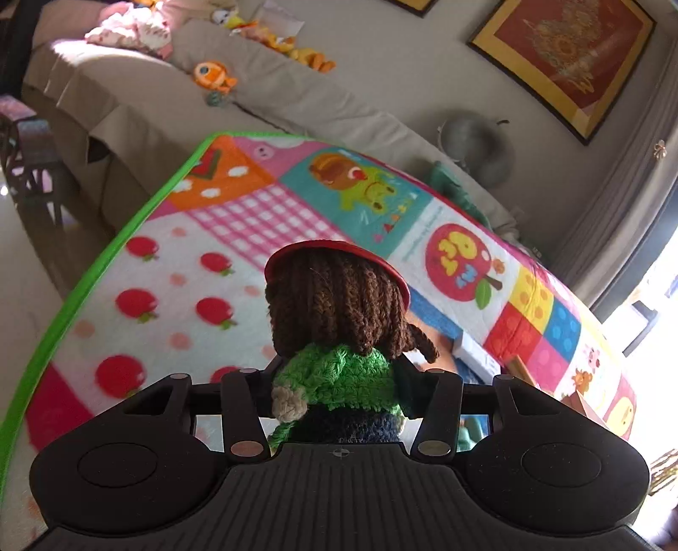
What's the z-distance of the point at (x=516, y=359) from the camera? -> I'd say 398 mm.
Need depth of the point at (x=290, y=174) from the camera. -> Around 446 mm.
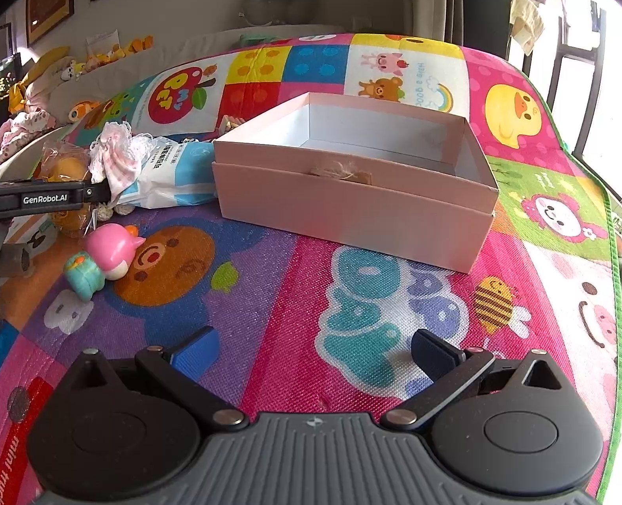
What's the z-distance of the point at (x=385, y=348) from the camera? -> I'd say 146 mm.
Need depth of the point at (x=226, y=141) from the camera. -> Around 189 mm.
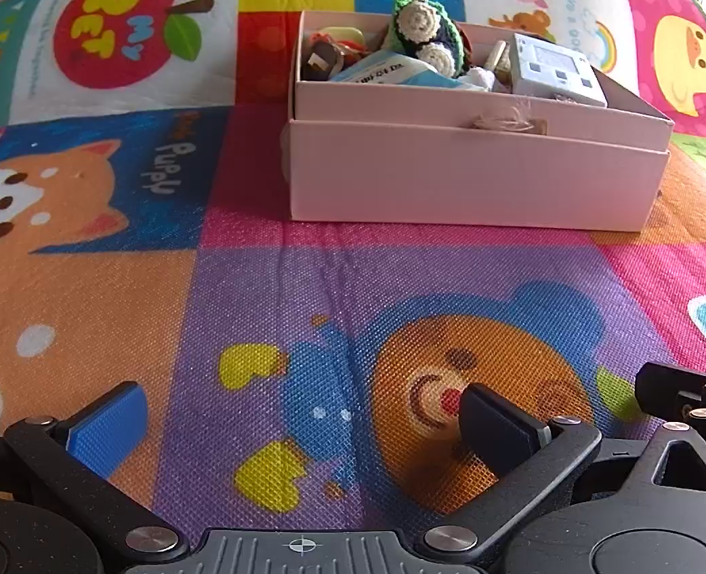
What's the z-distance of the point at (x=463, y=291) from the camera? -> I'd say 206 mm.
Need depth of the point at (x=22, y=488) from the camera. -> Around 79 mm.
